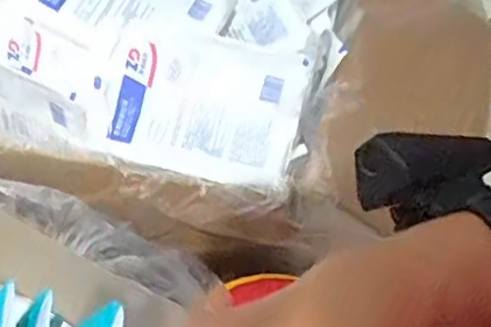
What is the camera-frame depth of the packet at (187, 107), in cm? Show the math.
Edges: (90, 53), (303, 103)
True size across the view ~ 19.5 cm
Size in pixels = sqrt((303 - 90)**2 + (103 - 53)**2) = 219 px
Focal length ~ 660 px
Depth = focal length * true size / size in pixels = 660 * 19.5 / 219 = 58.8 cm
